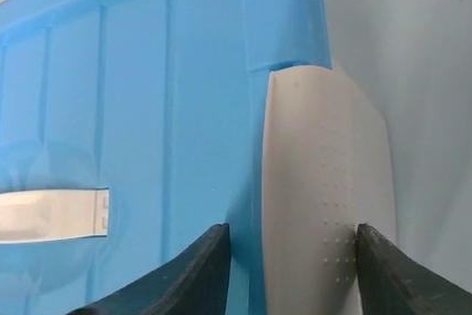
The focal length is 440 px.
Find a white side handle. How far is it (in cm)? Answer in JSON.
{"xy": [43, 214], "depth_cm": 19.6}
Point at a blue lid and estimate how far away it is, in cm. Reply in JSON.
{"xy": [118, 77], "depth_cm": 18.5}
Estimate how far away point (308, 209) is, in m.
0.129
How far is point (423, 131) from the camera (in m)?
0.305
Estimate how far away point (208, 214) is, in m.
0.152
